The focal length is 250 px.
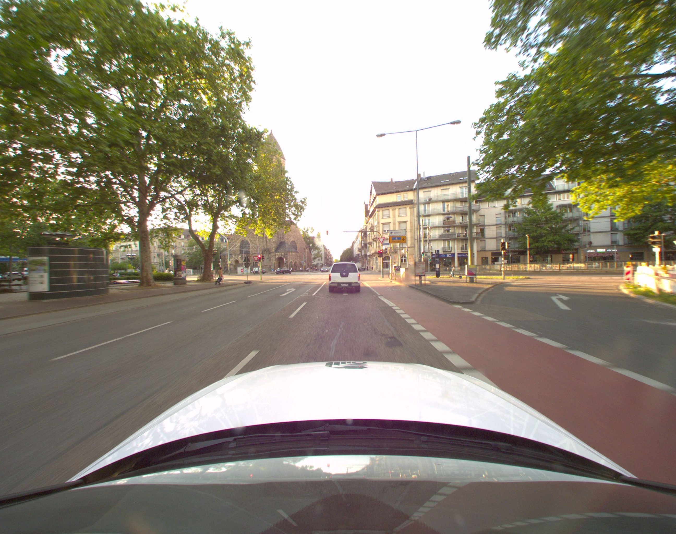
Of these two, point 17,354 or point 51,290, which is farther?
point 51,290

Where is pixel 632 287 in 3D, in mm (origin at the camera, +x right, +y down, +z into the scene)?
(15300, 1174, 13353)

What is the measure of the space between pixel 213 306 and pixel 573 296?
15.6 meters

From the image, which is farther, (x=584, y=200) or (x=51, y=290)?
(x=584, y=200)

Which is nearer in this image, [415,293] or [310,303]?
[310,303]

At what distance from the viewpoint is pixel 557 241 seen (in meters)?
43.4

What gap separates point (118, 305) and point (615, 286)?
27.5 meters

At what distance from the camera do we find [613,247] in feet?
153

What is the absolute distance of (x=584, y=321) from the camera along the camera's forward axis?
6.51 metres

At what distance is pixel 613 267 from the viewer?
1349 inches

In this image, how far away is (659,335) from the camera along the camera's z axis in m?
5.19

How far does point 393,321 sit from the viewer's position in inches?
271

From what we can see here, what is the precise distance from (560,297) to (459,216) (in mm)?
47917

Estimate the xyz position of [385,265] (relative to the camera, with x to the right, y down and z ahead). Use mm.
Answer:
(10326, 45, 60662)

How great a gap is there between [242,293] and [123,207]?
20.6 meters

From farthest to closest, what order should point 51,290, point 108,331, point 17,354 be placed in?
point 51,290 > point 108,331 > point 17,354

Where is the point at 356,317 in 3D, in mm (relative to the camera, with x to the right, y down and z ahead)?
(416, 1507, 7381)

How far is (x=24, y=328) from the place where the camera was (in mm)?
7714

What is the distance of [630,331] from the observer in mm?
5537

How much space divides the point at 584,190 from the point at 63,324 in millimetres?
28952

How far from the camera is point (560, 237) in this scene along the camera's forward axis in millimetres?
42972

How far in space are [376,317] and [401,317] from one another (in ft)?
2.35

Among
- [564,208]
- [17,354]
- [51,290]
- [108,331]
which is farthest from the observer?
[564,208]
